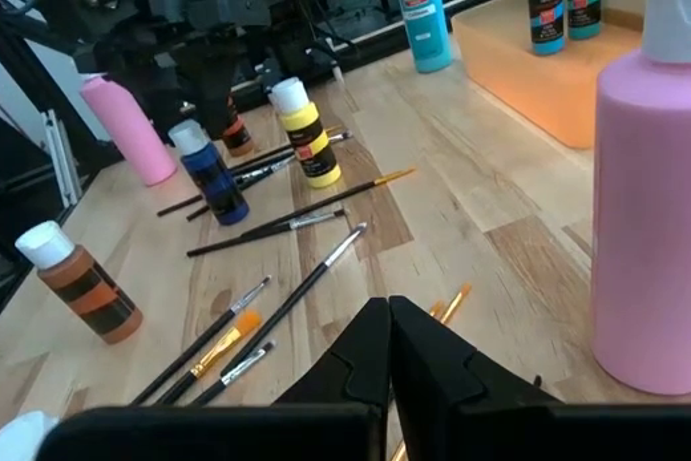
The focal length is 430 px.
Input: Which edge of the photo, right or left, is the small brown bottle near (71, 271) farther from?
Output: right
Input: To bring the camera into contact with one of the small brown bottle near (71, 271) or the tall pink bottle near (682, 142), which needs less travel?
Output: the tall pink bottle
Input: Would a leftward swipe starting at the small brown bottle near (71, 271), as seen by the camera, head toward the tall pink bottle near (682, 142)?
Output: no
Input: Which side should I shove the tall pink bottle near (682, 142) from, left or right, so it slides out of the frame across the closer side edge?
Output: left
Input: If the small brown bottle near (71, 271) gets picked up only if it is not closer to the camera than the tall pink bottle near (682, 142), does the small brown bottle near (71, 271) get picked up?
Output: yes
